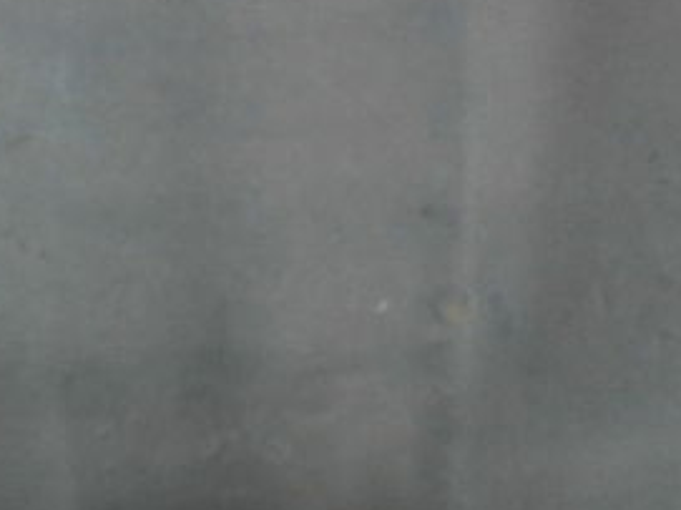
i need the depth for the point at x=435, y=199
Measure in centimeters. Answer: Estimated at 14.0 centimeters.
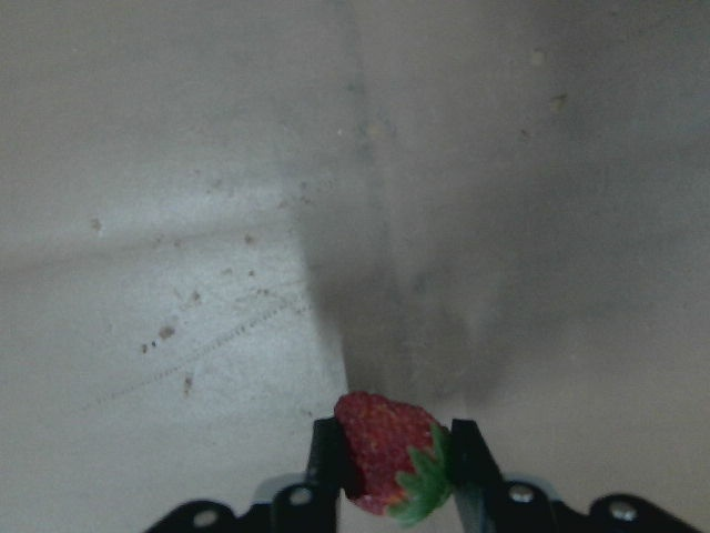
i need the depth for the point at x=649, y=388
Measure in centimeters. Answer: Estimated at 17.1 centimeters.
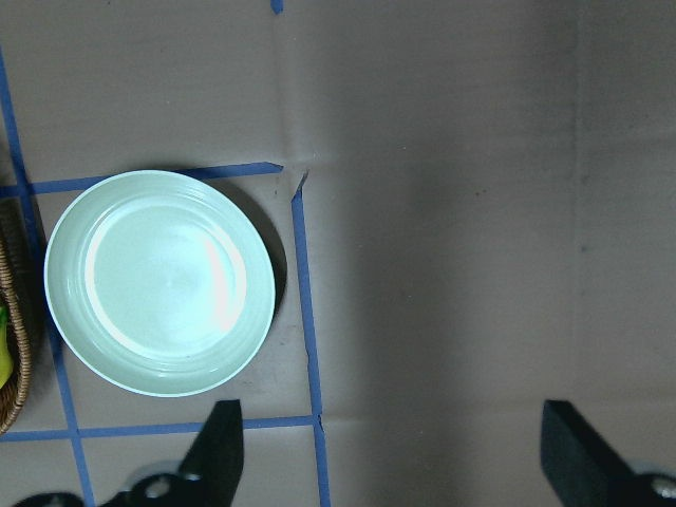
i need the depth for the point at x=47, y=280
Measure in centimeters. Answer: Estimated at 41.2 centimeters.
